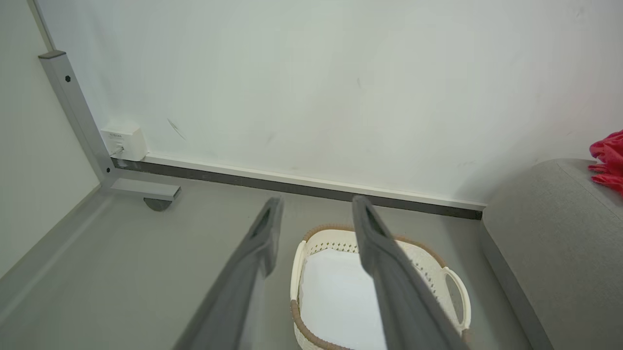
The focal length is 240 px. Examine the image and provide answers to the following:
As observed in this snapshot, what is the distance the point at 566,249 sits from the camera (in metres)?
0.43

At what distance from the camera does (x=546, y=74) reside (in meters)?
0.53

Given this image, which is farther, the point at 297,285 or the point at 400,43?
the point at 400,43

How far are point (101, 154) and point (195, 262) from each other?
0.35 meters

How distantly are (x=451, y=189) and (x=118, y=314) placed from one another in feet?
3.02

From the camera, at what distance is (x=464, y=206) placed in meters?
0.79

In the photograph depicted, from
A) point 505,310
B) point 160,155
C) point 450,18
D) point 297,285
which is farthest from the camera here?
point 160,155

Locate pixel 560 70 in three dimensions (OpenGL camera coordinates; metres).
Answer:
(0.575, 0.268, -0.522)

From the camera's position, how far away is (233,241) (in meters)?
0.62

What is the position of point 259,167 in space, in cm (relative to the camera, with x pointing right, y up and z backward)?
(-16.6, 5.4, -74.1)

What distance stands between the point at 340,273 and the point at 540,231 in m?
0.44

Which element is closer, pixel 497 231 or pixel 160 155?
pixel 497 231

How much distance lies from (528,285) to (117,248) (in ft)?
3.09

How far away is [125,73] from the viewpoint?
0.57 m

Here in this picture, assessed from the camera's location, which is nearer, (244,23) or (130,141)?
(244,23)

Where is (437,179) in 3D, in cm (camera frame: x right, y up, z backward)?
(38.8, 1.7, -73.8)

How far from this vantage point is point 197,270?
546mm

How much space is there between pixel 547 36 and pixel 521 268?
1.678ft

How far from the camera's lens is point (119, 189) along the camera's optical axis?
600mm

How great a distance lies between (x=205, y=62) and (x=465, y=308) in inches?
28.98

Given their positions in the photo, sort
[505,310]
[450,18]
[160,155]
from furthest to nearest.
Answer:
1. [160,155]
2. [505,310]
3. [450,18]

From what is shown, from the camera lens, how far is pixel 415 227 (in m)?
0.76

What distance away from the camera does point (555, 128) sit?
23.98 inches
